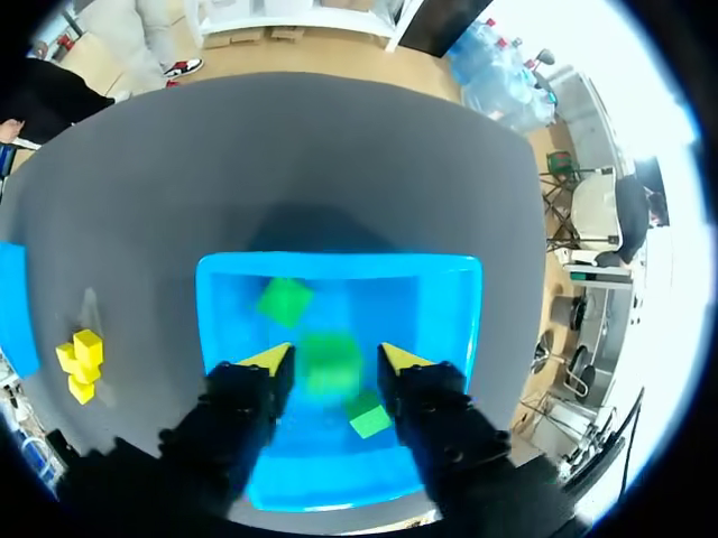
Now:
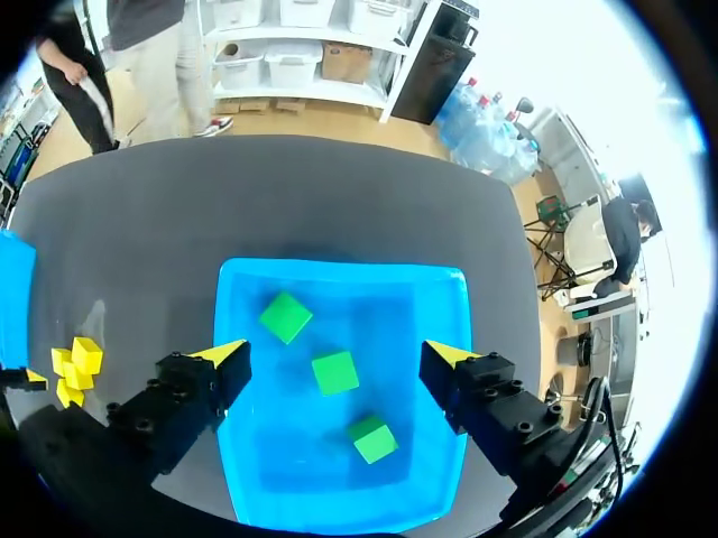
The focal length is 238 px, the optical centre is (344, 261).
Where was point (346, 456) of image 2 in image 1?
[343, 427]
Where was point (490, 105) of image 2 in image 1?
[509, 49]
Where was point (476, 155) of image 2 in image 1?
[489, 95]
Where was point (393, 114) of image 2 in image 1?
[401, 44]
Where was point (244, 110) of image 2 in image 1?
[235, 41]
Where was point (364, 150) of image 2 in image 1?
[370, 92]
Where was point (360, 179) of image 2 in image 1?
[365, 128]
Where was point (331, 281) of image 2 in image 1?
[328, 284]
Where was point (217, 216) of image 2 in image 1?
[194, 183]
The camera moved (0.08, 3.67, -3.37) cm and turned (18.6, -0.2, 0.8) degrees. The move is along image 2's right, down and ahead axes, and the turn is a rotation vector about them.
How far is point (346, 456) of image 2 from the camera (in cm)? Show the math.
Match in image 1: (343, 427)
Lens distortion: too large to triangulate
Depth ~ 16.4 cm
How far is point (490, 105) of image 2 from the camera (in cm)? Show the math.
Match in image 1: (509, 49)
Lens distortion: too large to triangulate
Depth ~ 99.0 cm
